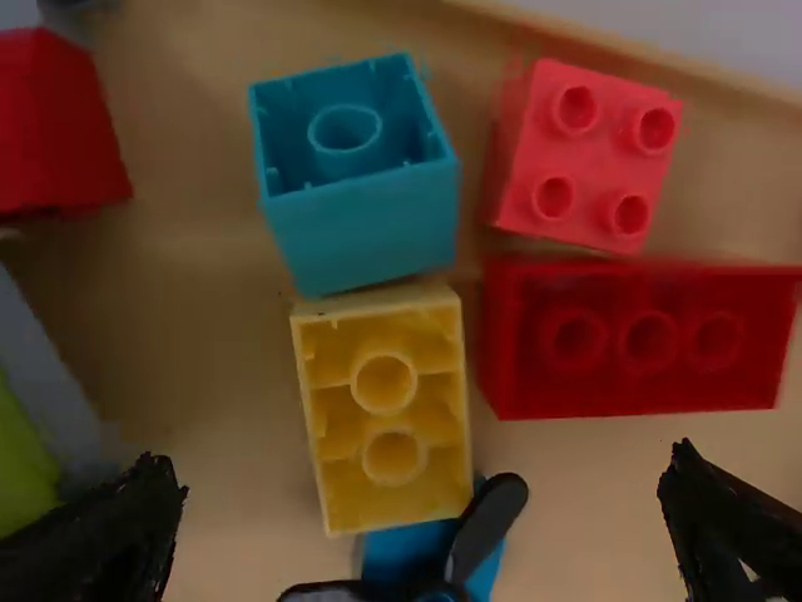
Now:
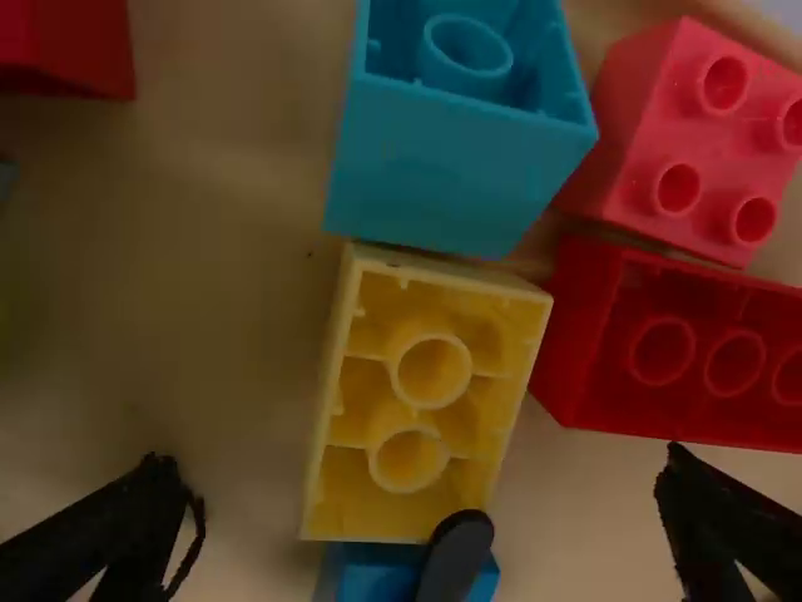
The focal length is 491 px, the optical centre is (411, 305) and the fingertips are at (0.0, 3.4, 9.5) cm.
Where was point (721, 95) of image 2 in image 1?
[580, 116]
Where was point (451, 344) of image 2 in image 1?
[393, 357]
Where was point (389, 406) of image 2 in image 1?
[362, 415]
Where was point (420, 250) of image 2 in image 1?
[367, 286]
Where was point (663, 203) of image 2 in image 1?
[546, 212]
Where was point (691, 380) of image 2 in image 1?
[610, 363]
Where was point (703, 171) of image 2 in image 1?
[575, 181]
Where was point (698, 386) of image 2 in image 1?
[618, 367]
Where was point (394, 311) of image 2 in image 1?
[345, 339]
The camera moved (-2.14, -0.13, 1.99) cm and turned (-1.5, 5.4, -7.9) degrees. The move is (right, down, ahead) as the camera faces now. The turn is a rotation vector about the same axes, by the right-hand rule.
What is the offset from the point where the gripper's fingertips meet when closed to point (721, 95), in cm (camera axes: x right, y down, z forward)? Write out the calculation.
In image 1: (580, 116)
Lens distortion: small
Corrected for the turn = (580, 116) rotated by (1.5, -5.4, 7.9) degrees = (556, 128)
Shift in x = 556 - 721 = -165 px
Pixels from centre = 556 - 411 = 145 px
Depth = (focal length * move right - pixels from centre * move ahead) / shift = (491 * (-2.14) - 145 * 1.99) / (-165) = (-1050.74 - 288.55) / (-165) = -1339.29 / (-165) = 8.1 cm
Right of the camera = (x - centre x) * depth / focal length = (721 - 411) * 8.1 / 491 = 5.1 cm
Down from the camera = (y - centre y) * depth / focal length = (95 - 305) * 8.1 / 491 = -3.5 cm
From the fingertips = (right, down, depth) - fingertips = (5.1, -3.5, 8.1) - (0.0, 3.4, 9.5) = (5.1, -6.9, -1.4) cm
Is that point where the fingertips would close? no
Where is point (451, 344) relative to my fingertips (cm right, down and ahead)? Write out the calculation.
In image 1: (393, 357)
Lens distortion: small
Corrected for the turn = (393, 357) rotated by (1.5, -5.4, 7.9) degrees = (340, 338)
Shift in x = 340 - 451 = -111 px
Pixels from centre = 340 - 411 = -71 px
Depth = (focal length * move right - pixels from centre * move ahead) / shift = (491 * (-2.14) - (-71) * 1.99) / (-111) = (-1050.74 - (-141.29)) / (-111) = -909.45 / (-111) = 8.2 cm
Right of the camera = (x - centre x) * depth / focal length = (451 - 411) * 8.2 / 491 = 0.7 cm
Down from the camera = (y - centre y) * depth / focal length = (344 - 305) * 8.2 / 491 = 0.7 cm
From the fingertips = (right, down, depth) - fingertips = (0.7, 0.7, 8.2) - (0.0, 3.4, 9.5) = (0.7, -2.7, -1.3) cm
Is that point where the fingertips would close? no
